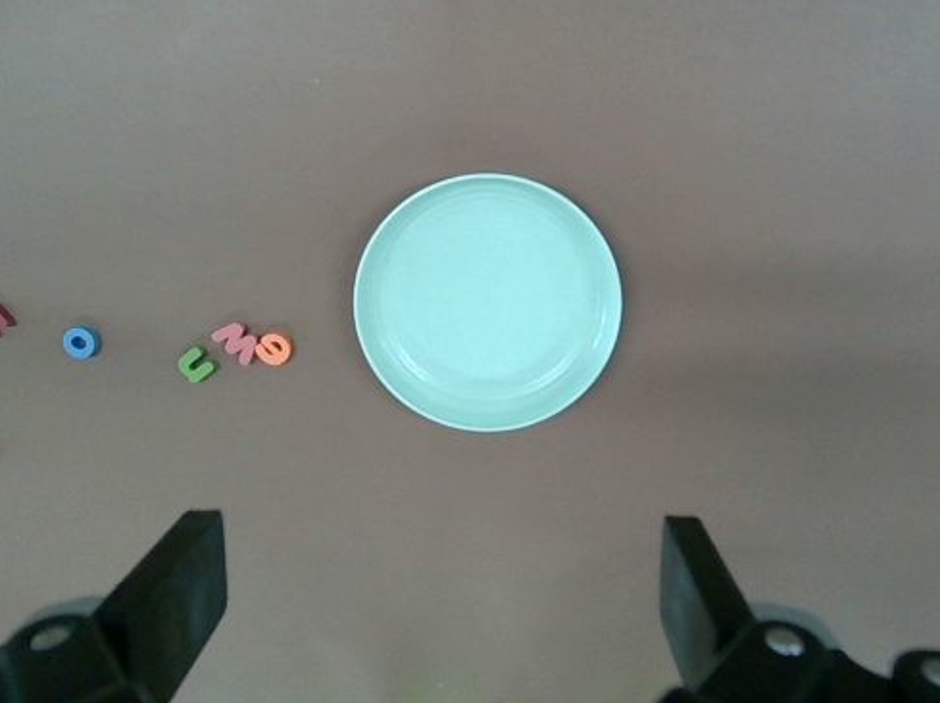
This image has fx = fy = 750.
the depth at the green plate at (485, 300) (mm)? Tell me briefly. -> I'd estimate 571 mm.
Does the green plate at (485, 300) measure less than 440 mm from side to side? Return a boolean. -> True
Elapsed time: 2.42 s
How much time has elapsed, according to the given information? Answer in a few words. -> 2.42 seconds
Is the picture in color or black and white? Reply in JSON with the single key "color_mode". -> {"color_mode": "color"}
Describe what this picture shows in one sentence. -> A pale turquoise round plate sits on a plain brownish-grey surface with several small colorful letter-shaped pieces to its left, and two dark gripper fingers at the bottom.
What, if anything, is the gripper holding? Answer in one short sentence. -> The gripper isn't holding anything.
